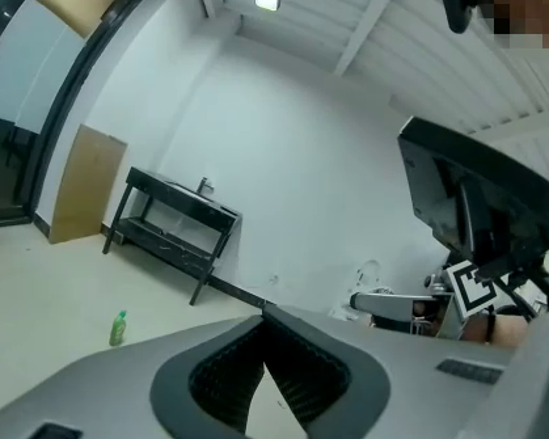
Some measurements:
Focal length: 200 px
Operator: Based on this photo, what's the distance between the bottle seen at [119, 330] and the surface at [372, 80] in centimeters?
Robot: 308 cm
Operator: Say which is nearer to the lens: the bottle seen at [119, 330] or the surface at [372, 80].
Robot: the bottle seen at [119, 330]
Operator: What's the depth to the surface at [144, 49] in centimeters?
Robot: 113 cm
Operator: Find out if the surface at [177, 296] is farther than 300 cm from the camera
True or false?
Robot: false
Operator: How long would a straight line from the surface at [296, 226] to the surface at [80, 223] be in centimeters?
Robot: 204 cm
